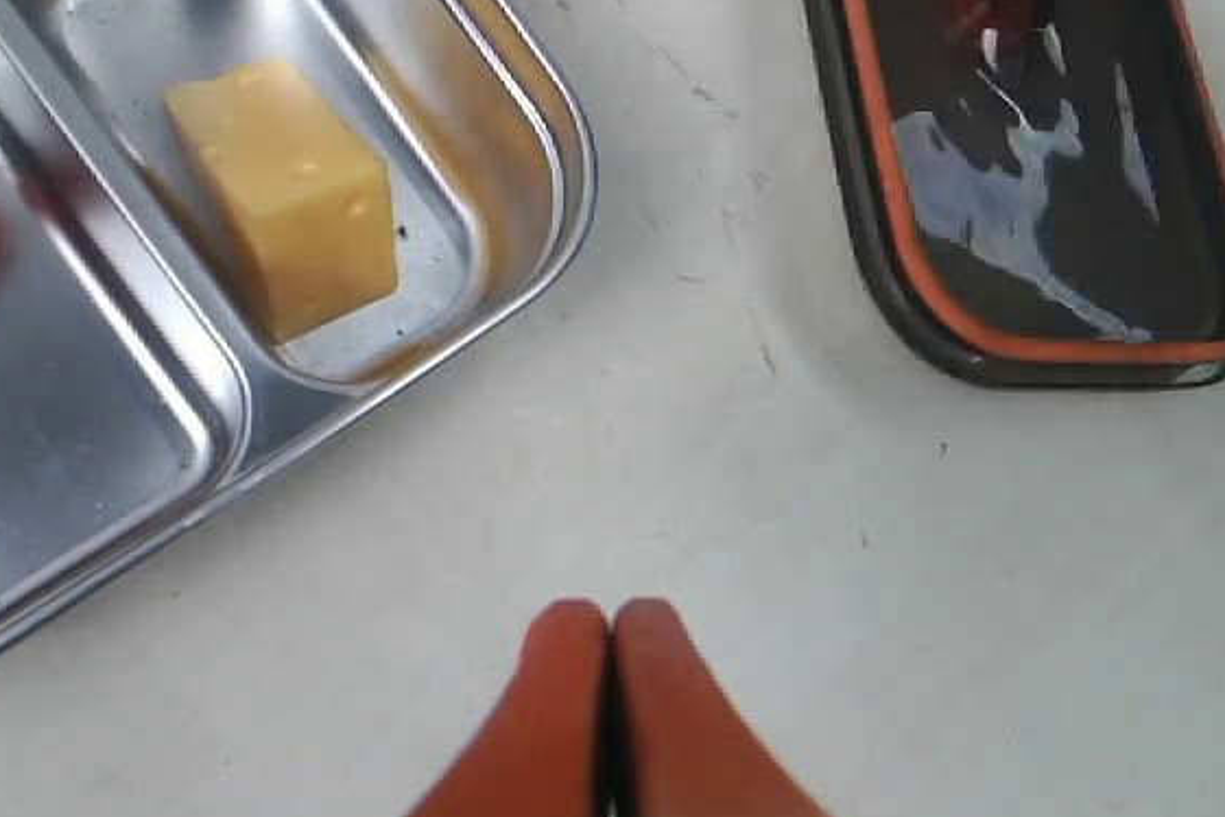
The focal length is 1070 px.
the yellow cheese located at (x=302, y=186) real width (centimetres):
3.7
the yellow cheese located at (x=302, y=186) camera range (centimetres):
23.6
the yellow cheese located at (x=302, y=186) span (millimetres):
69
